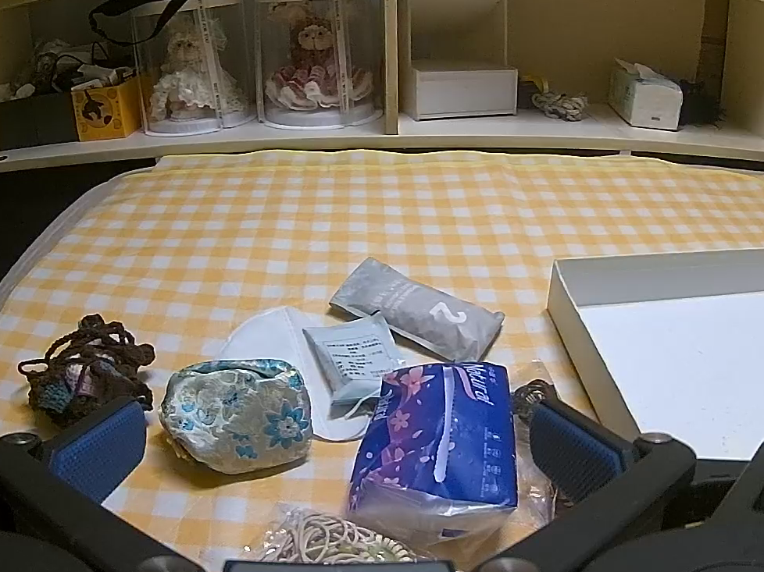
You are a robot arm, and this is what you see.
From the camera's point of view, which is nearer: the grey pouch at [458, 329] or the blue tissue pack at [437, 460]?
The blue tissue pack.
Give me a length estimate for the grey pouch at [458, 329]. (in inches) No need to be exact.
6 in.
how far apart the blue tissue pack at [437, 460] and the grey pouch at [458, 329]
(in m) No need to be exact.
0.18 m.
